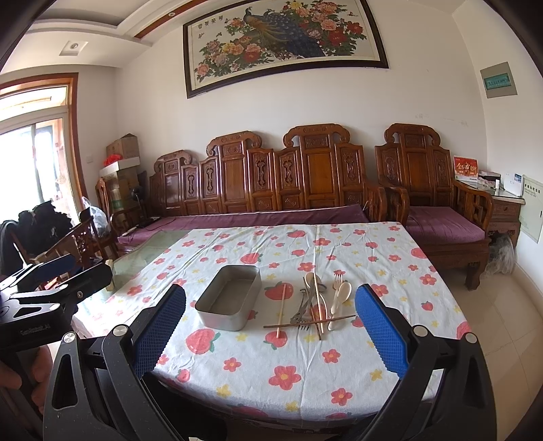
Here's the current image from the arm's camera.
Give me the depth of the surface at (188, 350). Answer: approx. 385 millimeters
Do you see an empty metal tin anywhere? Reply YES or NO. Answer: YES
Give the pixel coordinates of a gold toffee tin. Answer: This image doesn't seem to have a gold toffee tin in it.
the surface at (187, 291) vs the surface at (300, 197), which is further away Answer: the surface at (300, 197)
